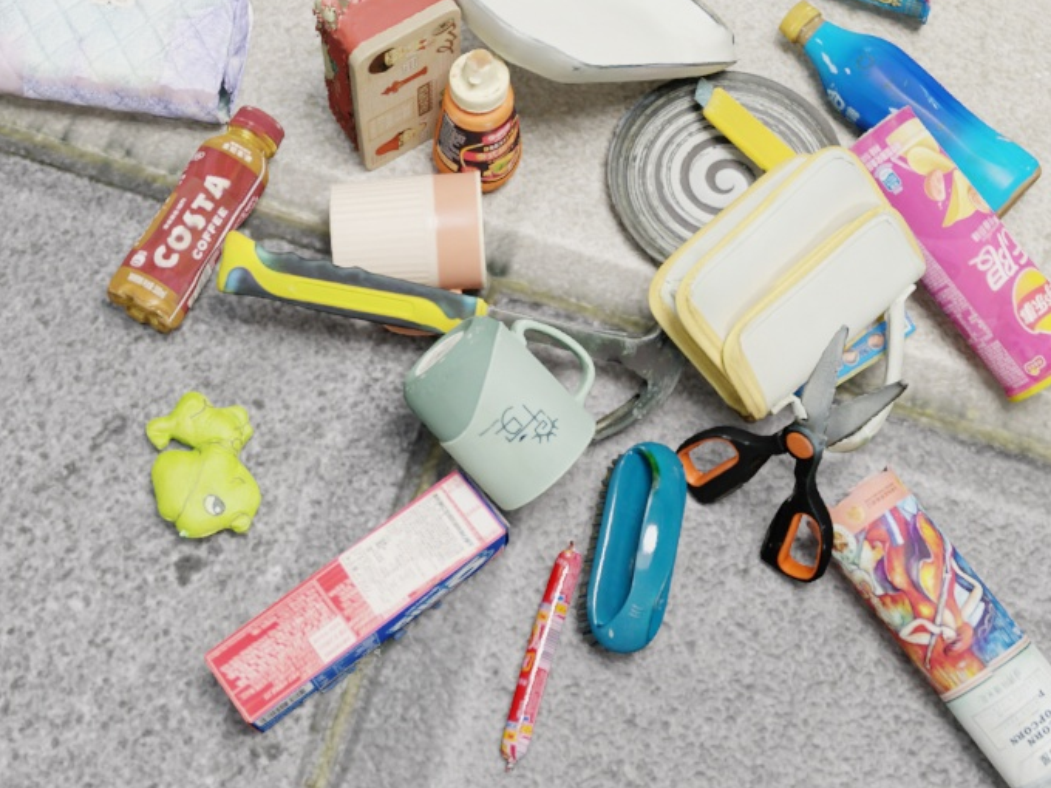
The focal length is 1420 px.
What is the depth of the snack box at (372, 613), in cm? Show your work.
Opposite edges: (228, 698), (492, 502)
Actual size across the line of sight ≈ 21.6 cm
Size in the image = √((492 - 228)² + (698 - 502)²) = 329 px
Depth = focal length · actual size / size in the image = 1420 · 21.6 / 329 = 93.2 cm
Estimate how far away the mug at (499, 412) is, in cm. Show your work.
Opposite edges: (441, 335), (573, 465)
Actual size across the line of sight ≈ 12.0 cm
Size in the image = √((573 - 441)² + (465 - 335)²) = 185 px
Depth = focal length · actual size / size in the image = 1420 · 12.0 / 185 = 92.1 cm
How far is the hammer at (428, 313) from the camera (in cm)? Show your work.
Opposite edges: (215, 286), (670, 392)
Actual size across the line of sight ≈ 31.9 cm
Size in the image = √((670 - 215)² + (392 - 286)²) = 467 px
Depth = focal length · actual size / size in the image = 1420 · 31.9 / 467 = 97.0 cm
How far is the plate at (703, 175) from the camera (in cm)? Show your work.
Opposite edges: (624, 233), (816, 106)
Actual size across the line of sight ≈ 17.2 cm
Size in the image = √((816 - 624)² + (233 - 106)²) = 230 px
Depth = focal length · actual size / size in the image = 1420 · 17.2 / 230 = 106.2 cm
